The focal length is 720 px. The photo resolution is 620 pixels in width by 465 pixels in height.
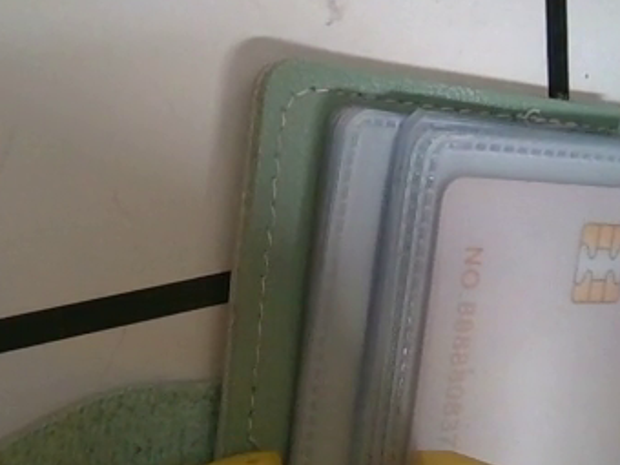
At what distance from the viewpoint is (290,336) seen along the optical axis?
89 millimetres

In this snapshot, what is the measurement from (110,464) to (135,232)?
0.03 m

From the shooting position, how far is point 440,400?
0.09 m

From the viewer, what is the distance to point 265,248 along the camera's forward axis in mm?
88

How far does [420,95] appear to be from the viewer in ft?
0.32

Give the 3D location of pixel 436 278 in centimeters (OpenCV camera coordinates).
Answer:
(1.6, 0.6, 8.9)

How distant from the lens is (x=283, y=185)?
8.7 centimetres

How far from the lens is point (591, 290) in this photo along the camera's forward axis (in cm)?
9.9

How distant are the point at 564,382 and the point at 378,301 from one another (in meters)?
0.03

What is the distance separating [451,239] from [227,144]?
30 mm

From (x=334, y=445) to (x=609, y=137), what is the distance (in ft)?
0.18

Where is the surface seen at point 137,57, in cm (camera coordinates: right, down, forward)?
(-2.0, -2.0, 8.2)

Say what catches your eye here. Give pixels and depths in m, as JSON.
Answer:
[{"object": "pale card", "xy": [584, 329], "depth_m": 0.100}, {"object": "card holder", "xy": [252, 272], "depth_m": 0.088}]

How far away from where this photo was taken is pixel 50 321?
0.274 feet

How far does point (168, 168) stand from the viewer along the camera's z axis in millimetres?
86
